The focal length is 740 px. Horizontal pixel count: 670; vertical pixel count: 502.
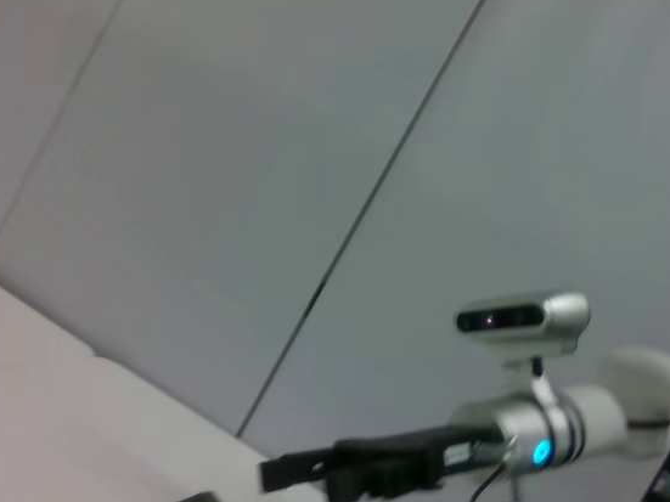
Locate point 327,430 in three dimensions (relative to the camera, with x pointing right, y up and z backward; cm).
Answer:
(-0.8, -19.5, -79.9)

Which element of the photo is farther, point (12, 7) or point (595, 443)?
point (12, 7)

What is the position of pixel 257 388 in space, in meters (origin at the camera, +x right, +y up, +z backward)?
(-0.086, -0.152, -0.815)

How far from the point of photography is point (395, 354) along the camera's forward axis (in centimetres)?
79.1

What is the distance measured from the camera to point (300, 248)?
0.814 metres

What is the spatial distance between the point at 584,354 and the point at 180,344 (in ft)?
1.424

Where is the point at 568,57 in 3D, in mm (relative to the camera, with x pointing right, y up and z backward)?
(239, 199, -773)

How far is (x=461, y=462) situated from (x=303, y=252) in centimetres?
38.2

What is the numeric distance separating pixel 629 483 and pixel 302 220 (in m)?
0.430

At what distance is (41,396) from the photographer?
2.138 feet

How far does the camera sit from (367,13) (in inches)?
31.93

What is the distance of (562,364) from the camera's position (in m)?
0.763

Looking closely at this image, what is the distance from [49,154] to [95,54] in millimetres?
130

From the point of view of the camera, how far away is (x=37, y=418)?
0.605 meters

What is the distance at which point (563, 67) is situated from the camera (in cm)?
77.4

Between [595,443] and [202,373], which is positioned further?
[202,373]

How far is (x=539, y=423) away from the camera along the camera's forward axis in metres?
0.507

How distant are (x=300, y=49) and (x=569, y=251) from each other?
36.1 centimetres

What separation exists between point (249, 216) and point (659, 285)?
17.02 inches

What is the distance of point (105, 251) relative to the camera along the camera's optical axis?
33.72 inches
